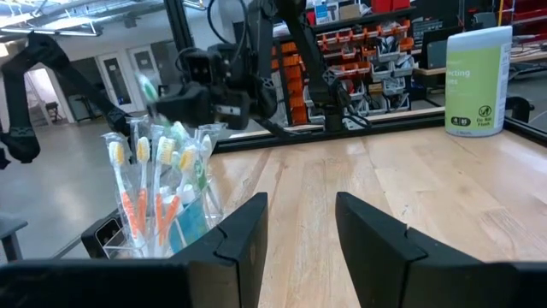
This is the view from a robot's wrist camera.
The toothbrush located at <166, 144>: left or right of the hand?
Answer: Left
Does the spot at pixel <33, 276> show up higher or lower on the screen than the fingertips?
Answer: Lower
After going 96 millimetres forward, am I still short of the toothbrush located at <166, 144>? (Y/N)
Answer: Y
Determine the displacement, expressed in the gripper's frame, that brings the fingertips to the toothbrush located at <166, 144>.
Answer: Left by 133 millimetres, then down by 42 millimetres, then forward by 199 millimetres
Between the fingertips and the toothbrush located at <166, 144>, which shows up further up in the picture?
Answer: The toothbrush located at <166, 144>
